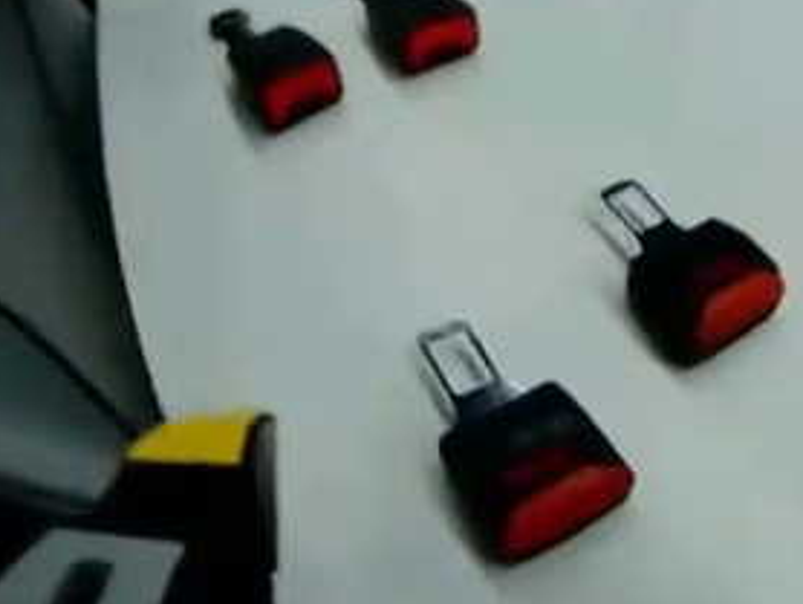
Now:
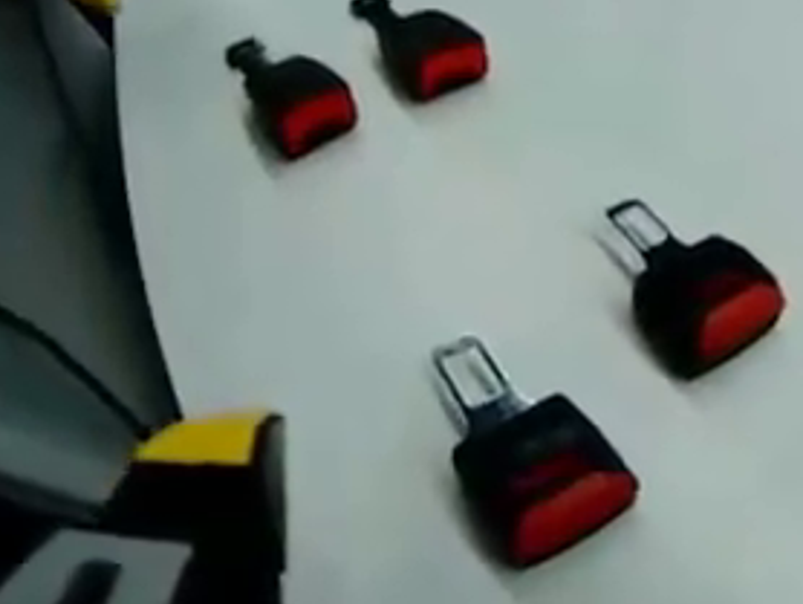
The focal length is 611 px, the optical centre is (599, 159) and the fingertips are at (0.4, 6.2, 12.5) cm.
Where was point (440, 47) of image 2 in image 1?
[430, 20]
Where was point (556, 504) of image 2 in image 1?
[547, 498]
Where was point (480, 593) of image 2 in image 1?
[468, 588]
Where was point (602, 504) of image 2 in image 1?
[595, 498]
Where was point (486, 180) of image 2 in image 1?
[476, 157]
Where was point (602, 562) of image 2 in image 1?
[594, 556]
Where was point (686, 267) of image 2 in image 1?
[682, 251]
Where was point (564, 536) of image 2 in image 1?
[556, 530]
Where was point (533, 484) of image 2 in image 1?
[524, 477]
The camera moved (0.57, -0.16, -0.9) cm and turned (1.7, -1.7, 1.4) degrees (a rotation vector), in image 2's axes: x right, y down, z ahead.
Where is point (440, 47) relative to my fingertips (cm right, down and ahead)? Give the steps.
Match in image 1: (430, 20)
Lens distortion: small
With the camera's turn undone = (430, 20) rotated by (-1.7, 1.7, -1.4) degrees = (447, 44)
Disparity in x = 447 - 440 = 7 px, too small to triangulate
Depth by eye ~ 34.1 cm
Right of the camera ~ -9.2 cm
Down from the camera ~ -6.5 cm
From the fingertips = (right, down, depth) - fingertips = (-9.2, -6.5, 34.1) - (0.4, 6.2, 12.5) = (-9.6, -12.7, 21.6) cm
Would the fingertips close on that exact spot? no
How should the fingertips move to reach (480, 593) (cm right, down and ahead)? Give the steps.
Match in image 1: (468, 588)
Lens distortion: too large to triangulate
Depth by eye ~ 16.1 cm
Right of the camera ~ -3.9 cm
Down from the camera ~ 14.3 cm
From the fingertips = (right, down, depth) - fingertips = (-3.9, 14.3, 16.1) - (0.4, 6.2, 12.5) = (-4.3, 8.1, 3.6) cm
Would the fingertips close on that exact spot? no
